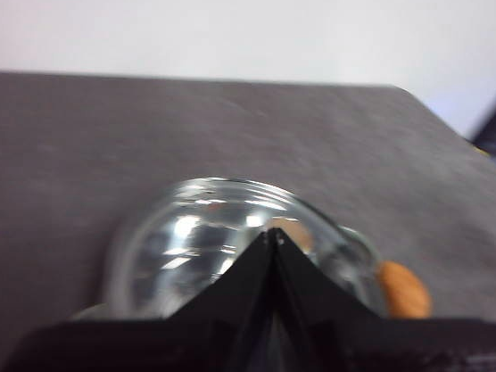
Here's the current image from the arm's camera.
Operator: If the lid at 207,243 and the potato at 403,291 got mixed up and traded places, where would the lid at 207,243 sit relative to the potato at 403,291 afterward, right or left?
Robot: right
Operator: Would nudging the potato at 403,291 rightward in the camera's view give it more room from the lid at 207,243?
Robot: yes
